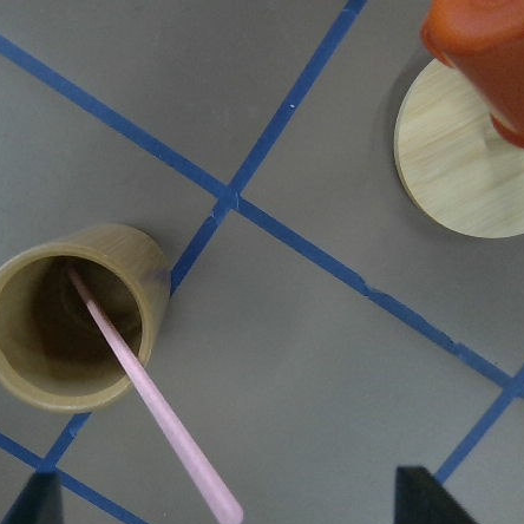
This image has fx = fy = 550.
Input: How far sideways must you move the gripper to be aligned with the cup located at [44, 347]? A rough figure will do. Use a full sentence.
Output: Measured sideways from the fingers, the position of the cup located at [44, 347] is 9 cm left.
Input: Question for the scene: gripper goes 20 cm ahead in its facing direction — is the cup located at [44, 347] still beyond it?
Output: No
